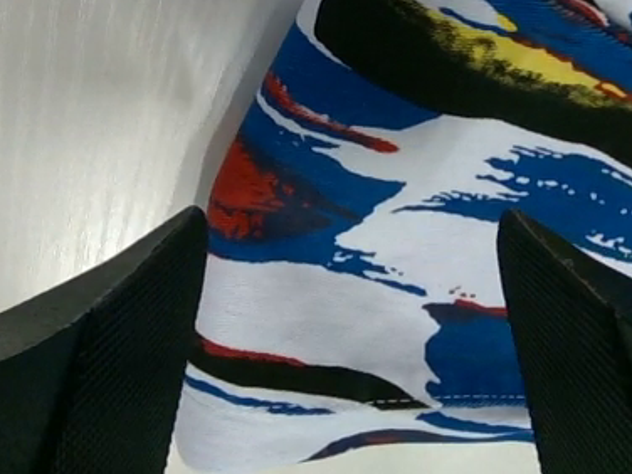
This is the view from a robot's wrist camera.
Exercise: find the lateral displacement from the fingertips to the trousers seen at column 531, row 121. Give it in inches.
right 2.0 inches

Forward distance along the tool axis, fingertips to the trousers seen at column 531, row 121? Give it in inches.
1.6 inches

